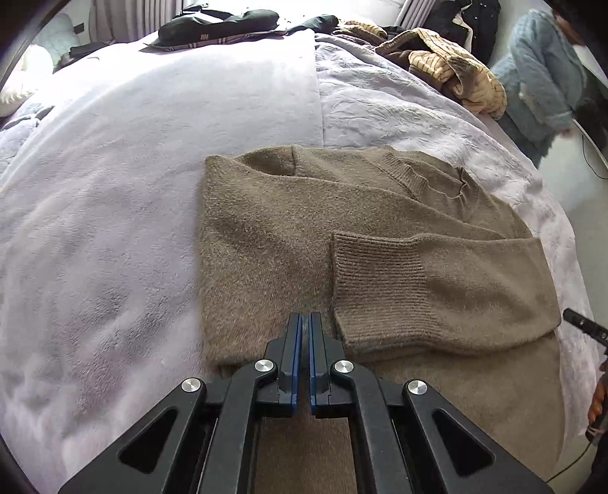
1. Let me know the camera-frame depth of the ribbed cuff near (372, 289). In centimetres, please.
14.7 centimetres
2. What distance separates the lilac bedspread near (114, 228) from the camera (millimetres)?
132 millimetres
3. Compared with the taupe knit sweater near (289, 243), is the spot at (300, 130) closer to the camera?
no
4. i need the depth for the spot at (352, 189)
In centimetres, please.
18.2 centimetres
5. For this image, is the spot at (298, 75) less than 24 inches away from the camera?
yes
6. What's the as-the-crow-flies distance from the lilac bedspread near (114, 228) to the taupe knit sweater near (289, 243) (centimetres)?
13.6 centimetres
